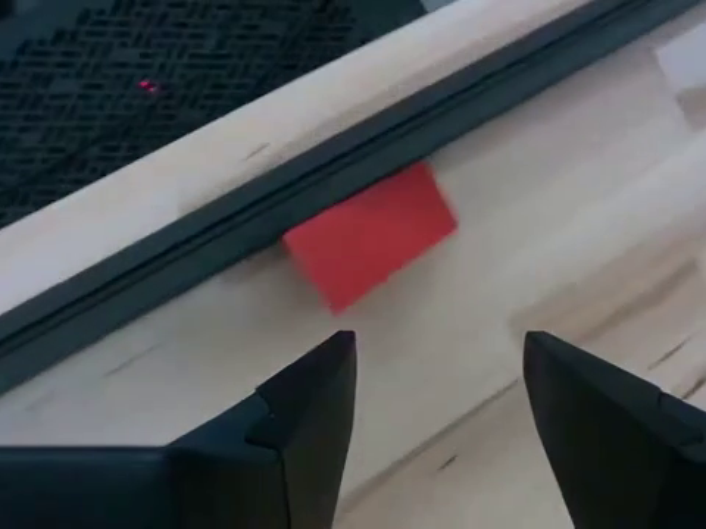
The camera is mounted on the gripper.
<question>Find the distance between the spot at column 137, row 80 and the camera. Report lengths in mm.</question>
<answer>Approximately 424 millimeters.</answer>
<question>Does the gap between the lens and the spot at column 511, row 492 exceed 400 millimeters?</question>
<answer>No.</answer>
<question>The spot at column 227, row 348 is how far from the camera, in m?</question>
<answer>Somewhere near 0.172 meters.</answer>
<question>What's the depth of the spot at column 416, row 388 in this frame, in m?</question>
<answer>Around 0.182 meters.</answer>
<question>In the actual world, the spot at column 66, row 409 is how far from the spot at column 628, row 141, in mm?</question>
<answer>Somewhere around 235 millimeters.</answer>
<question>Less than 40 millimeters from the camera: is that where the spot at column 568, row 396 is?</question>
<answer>No.</answer>
